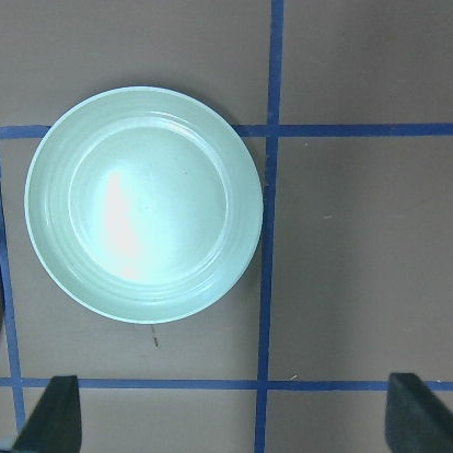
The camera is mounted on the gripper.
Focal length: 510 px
the plate seen at x=144, y=194, width
Use millimeters. Tell me briefly.
Answer: Approximately 197 mm.
Please tell me the depth of the plate seen at x=144, y=194 as seen from the camera. Use millimeters. Tell me briefly.
Answer: It's roughly 440 mm from the lens.
